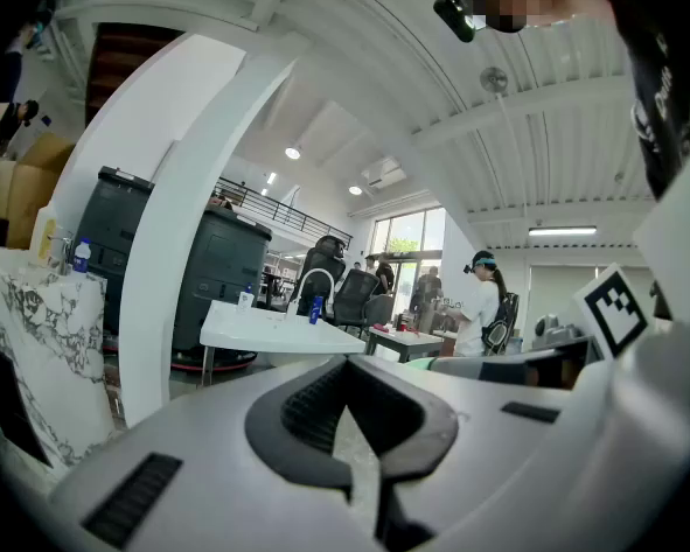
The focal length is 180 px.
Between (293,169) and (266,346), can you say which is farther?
(293,169)

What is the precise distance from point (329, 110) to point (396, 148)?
360.7 cm

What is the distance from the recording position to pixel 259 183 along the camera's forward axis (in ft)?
18.578

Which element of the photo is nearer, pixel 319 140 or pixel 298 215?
pixel 319 140

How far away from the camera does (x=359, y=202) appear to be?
766.6 centimetres

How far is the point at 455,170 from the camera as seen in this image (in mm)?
2026

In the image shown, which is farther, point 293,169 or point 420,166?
point 293,169

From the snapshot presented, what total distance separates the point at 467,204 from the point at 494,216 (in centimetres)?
54.2

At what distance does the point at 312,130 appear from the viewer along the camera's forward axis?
434.0 cm

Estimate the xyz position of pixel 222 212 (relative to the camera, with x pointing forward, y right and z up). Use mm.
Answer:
(874, -719, 364)

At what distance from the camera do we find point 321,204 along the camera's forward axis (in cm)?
711.3

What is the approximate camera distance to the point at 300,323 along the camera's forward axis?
1.027m

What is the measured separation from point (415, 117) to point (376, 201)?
565.4cm

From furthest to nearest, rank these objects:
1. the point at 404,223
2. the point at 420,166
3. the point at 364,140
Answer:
the point at 404,223, the point at 364,140, the point at 420,166

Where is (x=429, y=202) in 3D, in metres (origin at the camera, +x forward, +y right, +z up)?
(5.701, 3.043, 2.648)

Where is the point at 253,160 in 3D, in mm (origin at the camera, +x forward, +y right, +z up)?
(5034, -3183, 4005)

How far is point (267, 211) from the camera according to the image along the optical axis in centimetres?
615.1

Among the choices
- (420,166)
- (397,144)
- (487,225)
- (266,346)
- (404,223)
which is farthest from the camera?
(404,223)

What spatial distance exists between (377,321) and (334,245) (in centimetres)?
122.7

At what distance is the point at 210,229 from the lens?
2.883 feet

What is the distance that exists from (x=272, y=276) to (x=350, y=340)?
881 mm

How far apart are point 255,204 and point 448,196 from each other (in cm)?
620.6

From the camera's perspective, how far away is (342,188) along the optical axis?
7212 millimetres
